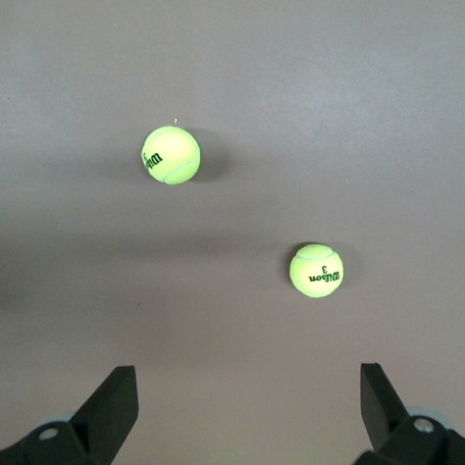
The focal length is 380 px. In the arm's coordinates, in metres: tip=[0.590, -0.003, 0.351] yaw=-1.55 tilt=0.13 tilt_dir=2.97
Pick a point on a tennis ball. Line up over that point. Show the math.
Tennis ball: at (170, 153)
Where the gripper would land: (269, 212)
Gap right in the picture ≈ -0.108 m
Gap up in the picture ≈ 0.082 m
Picture right, in the arm's axes = (cos(yaw), sin(yaw)) = (cos(-1.55), sin(-1.55)) = (0.021, -1.000)
Picture up, in the arm's axes = (-sin(yaw), cos(yaw)) = (1.000, 0.021)
Move = gap right × picture right + gap up × picture up = -0.108 × (0.021, -1.000) + 0.082 × (1.000, 0.021) = (0.080, 0.110) m
Goal = tip + move = (0.590, -0.003) + (0.080, 0.110) = (0.670, 0.107) m
Length of the move = √(0.080² + 0.110²) = 0.136 m
Lined up before moving (within 0.02 m)? 0.136 ≥ 0.02, so no
